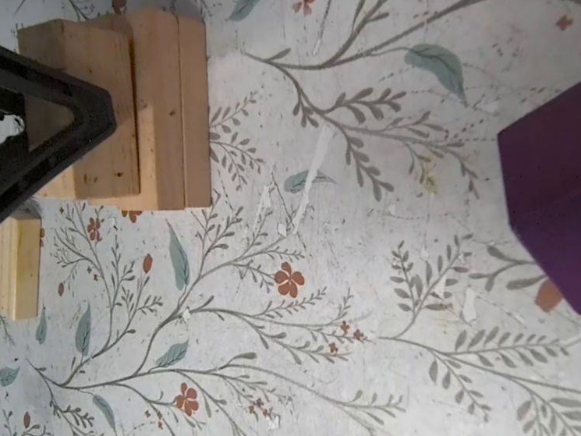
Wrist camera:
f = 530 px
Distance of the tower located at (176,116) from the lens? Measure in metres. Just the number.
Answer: 0.228
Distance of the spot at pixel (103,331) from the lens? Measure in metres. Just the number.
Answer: 0.300
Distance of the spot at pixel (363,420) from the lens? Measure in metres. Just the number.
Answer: 0.196
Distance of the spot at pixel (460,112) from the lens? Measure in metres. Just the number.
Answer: 0.170
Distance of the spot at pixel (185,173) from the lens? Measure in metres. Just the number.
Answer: 0.231
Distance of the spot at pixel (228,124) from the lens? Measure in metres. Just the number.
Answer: 0.234
